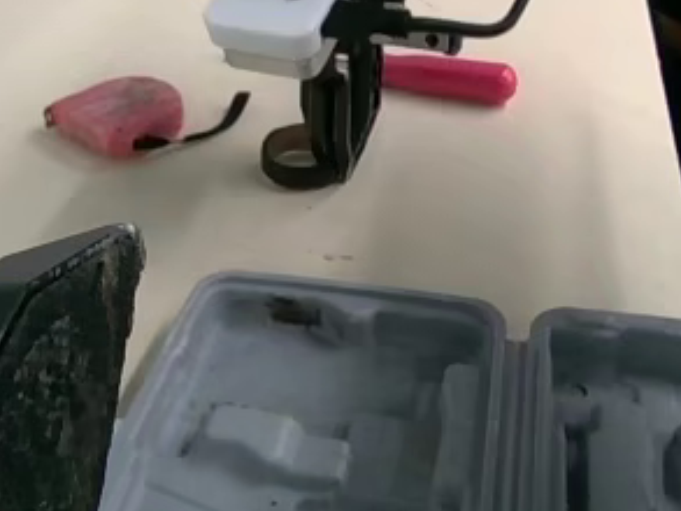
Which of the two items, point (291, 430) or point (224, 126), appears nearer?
point (291, 430)

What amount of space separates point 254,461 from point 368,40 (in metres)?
0.19

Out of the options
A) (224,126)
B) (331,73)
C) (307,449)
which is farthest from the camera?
(224,126)

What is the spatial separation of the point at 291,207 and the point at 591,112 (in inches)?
7.02

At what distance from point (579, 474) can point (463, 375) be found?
0.05m

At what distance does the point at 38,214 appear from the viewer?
42.7cm

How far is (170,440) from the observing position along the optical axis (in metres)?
0.31

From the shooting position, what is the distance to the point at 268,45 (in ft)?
1.11

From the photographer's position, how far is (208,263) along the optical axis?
0.39m

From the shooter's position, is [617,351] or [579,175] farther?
[579,175]

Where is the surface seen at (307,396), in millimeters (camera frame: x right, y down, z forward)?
(-11, 47, 324)

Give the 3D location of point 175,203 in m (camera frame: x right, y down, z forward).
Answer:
(-0.077, -0.026, 0.432)

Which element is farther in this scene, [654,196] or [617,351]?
[654,196]

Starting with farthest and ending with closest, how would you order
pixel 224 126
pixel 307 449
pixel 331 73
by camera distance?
pixel 224 126, pixel 331 73, pixel 307 449

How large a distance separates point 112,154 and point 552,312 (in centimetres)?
23.8

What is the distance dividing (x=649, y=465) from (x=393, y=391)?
0.282ft

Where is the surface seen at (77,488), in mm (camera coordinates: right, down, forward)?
(-23, 20, 84)

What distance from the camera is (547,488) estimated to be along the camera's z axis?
0.927ft

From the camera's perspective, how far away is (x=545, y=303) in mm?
367

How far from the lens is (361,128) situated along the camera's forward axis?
0.43 metres

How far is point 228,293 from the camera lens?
0.36 meters

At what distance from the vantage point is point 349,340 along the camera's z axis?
0.34m

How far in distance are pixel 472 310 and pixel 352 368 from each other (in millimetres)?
49
